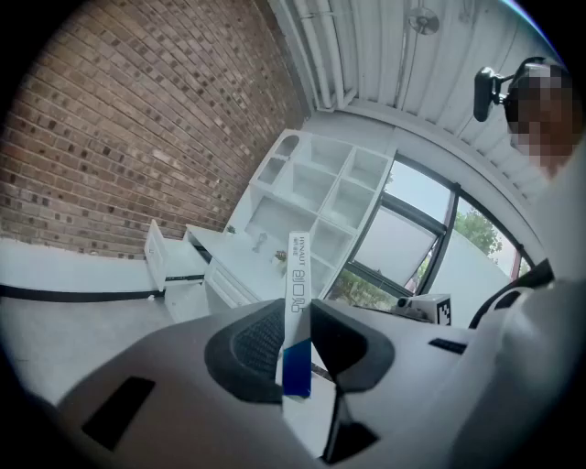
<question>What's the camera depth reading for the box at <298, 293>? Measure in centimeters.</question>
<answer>~11.0 cm</answer>
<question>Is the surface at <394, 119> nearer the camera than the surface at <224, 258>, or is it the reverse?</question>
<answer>The surface at <224, 258></answer>
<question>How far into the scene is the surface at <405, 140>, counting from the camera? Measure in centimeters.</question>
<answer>~110.1 cm</answer>
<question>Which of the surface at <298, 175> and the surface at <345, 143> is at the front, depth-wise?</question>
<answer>The surface at <345, 143></answer>
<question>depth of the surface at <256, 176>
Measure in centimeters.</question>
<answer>~113.6 cm</answer>
